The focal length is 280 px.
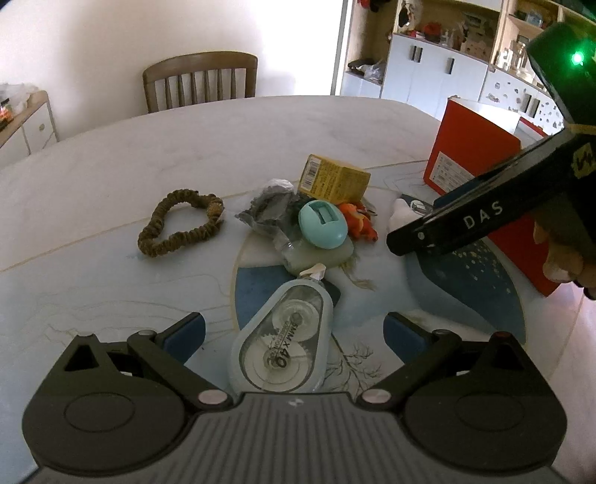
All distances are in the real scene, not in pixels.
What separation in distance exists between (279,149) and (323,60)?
43.79 inches

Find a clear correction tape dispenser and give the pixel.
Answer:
[283,343]

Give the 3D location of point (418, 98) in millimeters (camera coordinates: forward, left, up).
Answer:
(1978, -1070, 1296)

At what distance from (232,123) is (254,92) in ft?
2.581

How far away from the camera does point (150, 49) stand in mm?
733

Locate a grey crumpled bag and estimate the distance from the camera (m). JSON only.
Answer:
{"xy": [268, 209], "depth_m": 0.202}

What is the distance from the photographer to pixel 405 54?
6.111ft

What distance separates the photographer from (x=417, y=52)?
1.763m

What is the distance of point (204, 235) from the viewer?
204 millimetres

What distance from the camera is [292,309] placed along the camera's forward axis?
15.9cm

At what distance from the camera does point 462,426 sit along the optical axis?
0.040m

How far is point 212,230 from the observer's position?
210mm

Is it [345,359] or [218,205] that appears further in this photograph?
[218,205]

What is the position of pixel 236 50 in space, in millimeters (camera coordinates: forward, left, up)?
(906, 233, 806)

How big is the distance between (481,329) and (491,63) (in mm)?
2156

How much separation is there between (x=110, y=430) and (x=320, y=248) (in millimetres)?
166

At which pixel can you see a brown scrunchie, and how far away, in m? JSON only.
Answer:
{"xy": [179, 223], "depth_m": 0.220}

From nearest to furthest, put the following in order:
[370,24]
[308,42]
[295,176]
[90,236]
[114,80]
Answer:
[90,236] → [295,176] → [114,80] → [308,42] → [370,24]

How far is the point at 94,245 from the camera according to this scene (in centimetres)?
19.4

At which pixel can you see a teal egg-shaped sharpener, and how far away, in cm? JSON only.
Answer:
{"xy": [323, 223], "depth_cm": 18.1}

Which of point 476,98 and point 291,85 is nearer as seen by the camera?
point 291,85
